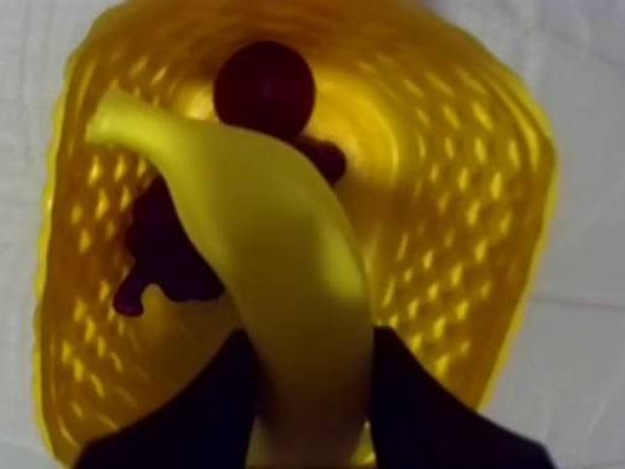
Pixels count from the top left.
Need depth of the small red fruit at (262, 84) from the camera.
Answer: Around 19.8 centimeters.
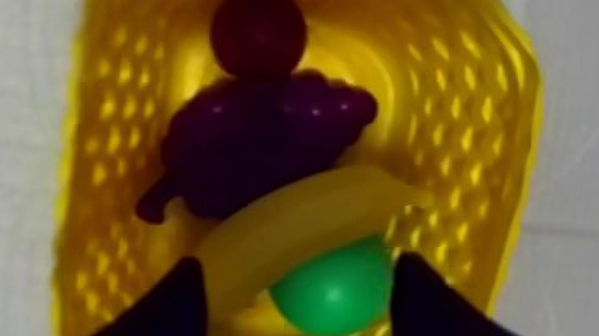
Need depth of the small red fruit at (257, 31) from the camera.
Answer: Around 21.6 centimeters.
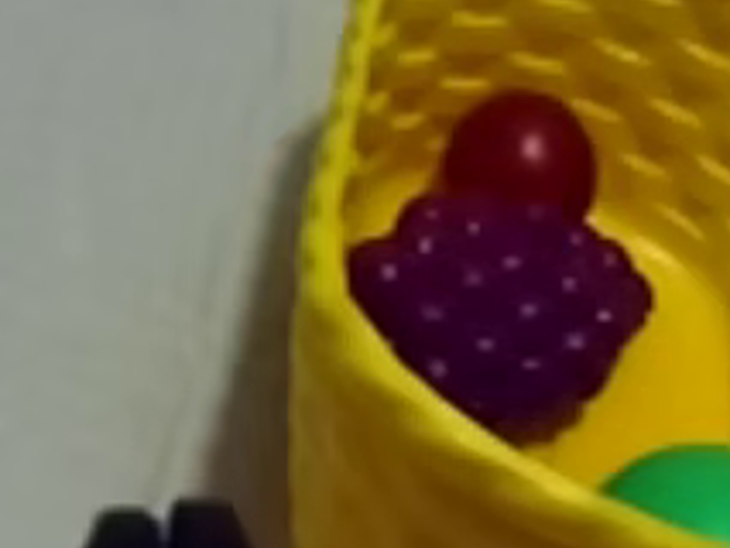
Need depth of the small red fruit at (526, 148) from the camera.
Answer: Around 37.8 centimeters.
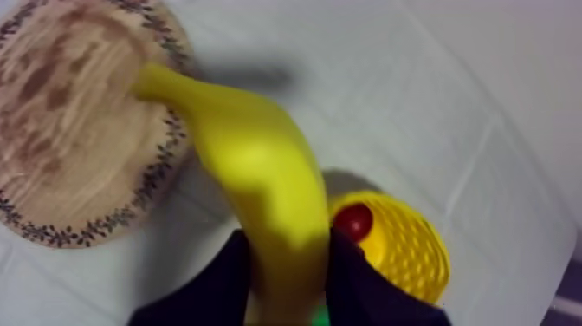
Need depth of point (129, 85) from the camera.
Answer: Around 31.2 centimeters.
